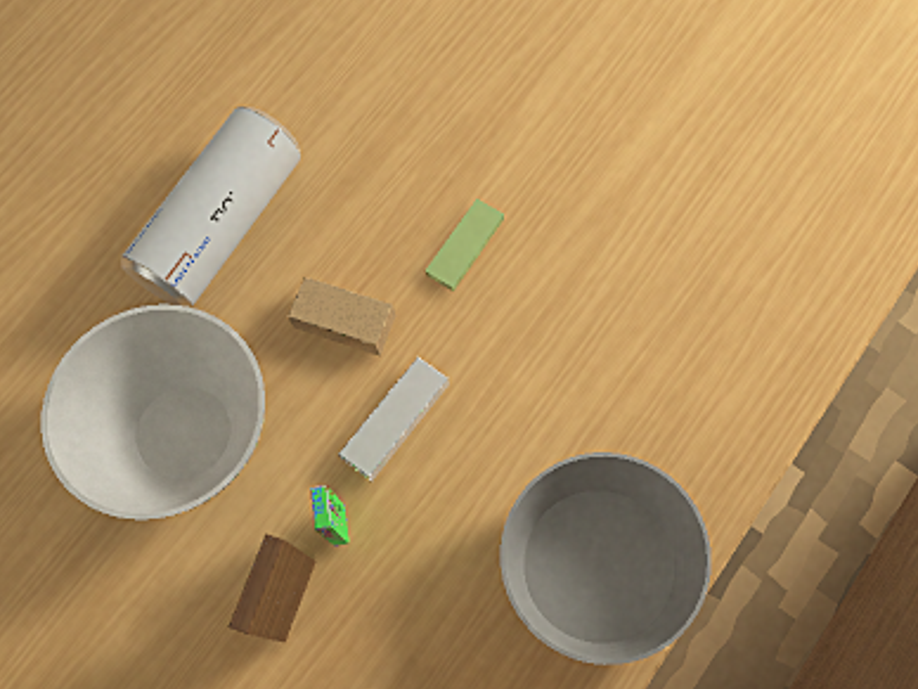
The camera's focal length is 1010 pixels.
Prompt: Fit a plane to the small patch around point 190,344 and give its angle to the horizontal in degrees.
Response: 59

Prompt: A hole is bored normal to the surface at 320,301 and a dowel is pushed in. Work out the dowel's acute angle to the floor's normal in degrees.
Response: 0

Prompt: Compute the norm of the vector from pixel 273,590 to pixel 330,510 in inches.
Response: 2

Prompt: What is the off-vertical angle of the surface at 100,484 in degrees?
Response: 27

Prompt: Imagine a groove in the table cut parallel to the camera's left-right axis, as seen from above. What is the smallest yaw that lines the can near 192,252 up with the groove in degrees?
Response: 58

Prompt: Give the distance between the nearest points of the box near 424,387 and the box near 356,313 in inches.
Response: 1

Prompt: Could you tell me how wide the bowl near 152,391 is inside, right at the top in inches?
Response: 5

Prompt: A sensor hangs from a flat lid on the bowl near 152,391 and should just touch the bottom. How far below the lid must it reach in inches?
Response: 2

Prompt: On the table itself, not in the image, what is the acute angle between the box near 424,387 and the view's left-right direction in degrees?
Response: 52

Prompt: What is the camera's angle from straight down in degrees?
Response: 20

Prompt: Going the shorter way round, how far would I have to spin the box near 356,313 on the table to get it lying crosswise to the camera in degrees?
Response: 20

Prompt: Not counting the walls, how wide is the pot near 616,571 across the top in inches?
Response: 5

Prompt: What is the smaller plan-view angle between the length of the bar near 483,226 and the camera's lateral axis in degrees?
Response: 57

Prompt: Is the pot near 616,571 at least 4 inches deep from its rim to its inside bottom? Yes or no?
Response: No

